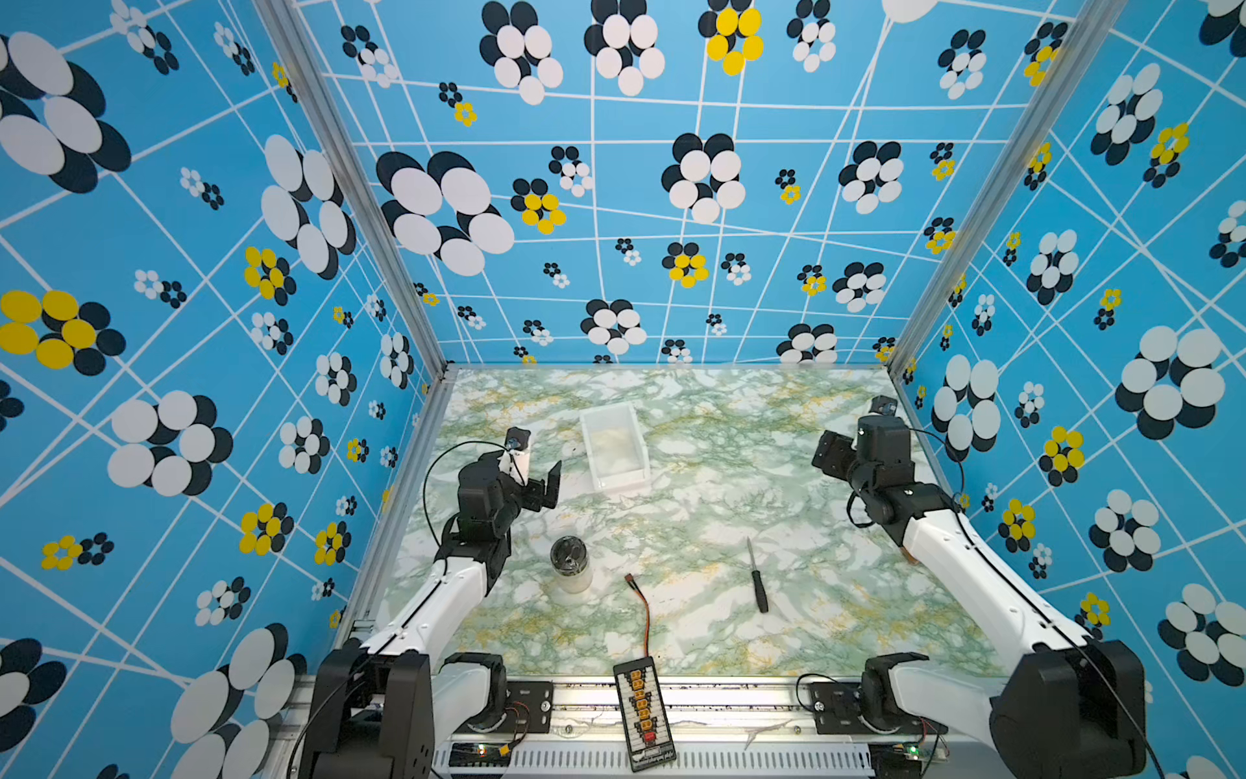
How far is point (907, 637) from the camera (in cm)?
81.9
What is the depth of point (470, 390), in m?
1.179
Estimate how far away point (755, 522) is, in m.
0.955
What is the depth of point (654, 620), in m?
0.834
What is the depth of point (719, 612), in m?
0.847
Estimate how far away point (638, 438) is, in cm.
99.1
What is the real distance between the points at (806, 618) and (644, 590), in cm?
28.9
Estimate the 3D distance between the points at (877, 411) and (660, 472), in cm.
45.6
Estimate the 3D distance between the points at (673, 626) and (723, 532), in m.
0.204
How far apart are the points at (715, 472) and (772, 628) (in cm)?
32.2
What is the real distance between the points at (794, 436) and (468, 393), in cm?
78.6
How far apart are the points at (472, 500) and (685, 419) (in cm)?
59.9
